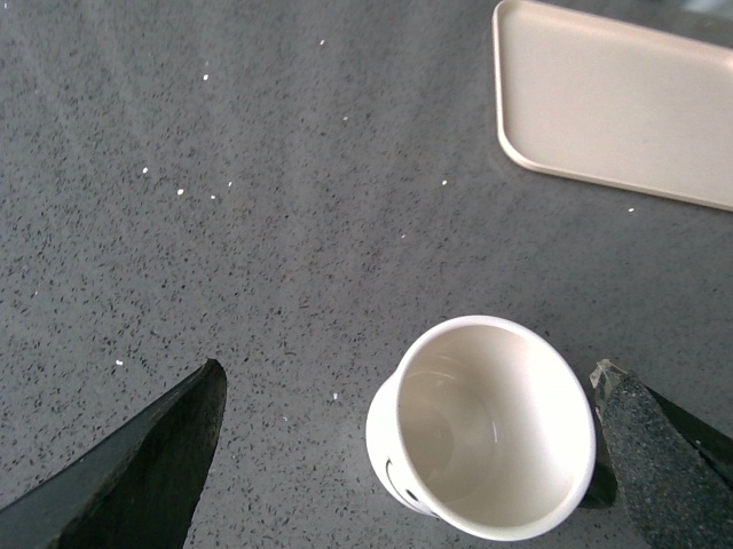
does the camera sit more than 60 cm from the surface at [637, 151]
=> no
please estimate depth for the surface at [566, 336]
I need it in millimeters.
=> 318 mm
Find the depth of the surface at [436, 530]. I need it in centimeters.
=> 25.4 cm
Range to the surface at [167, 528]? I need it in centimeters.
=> 7.8 cm
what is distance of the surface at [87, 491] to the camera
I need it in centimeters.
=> 6.3 cm
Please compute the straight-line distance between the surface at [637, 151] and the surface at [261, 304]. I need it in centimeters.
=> 35.6 cm
